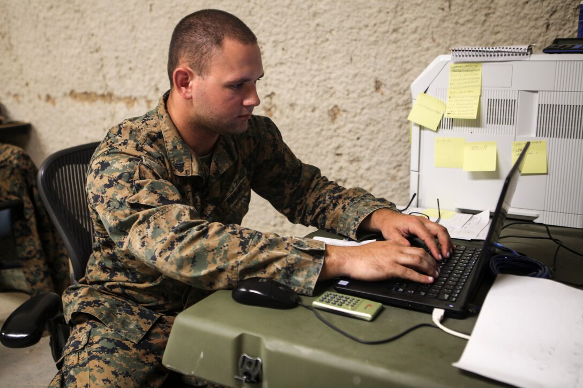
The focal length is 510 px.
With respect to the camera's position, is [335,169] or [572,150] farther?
[335,169]

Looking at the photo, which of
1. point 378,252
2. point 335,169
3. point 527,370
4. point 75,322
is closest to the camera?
point 527,370

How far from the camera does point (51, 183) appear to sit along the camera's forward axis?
1336 mm

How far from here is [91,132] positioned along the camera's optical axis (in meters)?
2.44

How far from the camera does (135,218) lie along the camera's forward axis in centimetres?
98

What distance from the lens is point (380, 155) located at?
1.83 metres

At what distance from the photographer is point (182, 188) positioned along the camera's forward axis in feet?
3.96

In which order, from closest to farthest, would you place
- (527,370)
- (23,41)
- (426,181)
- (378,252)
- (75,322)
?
(527,370) < (378,252) < (75,322) < (426,181) < (23,41)

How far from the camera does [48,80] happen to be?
2.49 meters

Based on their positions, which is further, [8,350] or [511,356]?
[8,350]

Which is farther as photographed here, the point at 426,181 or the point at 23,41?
the point at 23,41

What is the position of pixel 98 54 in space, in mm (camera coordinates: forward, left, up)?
(2301, 875, 635)

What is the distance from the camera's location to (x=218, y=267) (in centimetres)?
92

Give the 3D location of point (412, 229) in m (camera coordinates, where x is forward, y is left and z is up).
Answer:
(1.13, -0.27, -0.08)

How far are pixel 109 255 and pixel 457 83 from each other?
983mm

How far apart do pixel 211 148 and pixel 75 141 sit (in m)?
1.47

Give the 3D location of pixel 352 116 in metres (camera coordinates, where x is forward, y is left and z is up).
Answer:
(1.84, -0.22, 0.28)

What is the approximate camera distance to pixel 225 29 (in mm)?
1171

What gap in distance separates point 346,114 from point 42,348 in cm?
156

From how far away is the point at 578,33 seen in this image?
4.47 feet

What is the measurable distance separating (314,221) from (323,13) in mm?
831

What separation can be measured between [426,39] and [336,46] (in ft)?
1.04

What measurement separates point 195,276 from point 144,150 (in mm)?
365
